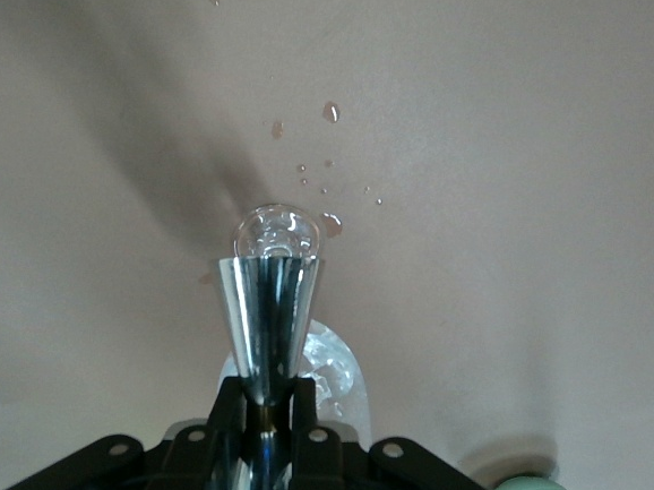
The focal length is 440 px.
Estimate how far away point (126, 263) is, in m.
0.341
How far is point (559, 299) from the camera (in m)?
0.403
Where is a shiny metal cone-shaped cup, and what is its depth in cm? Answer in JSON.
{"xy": [265, 292], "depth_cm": 14.0}
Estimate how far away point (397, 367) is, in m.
0.440
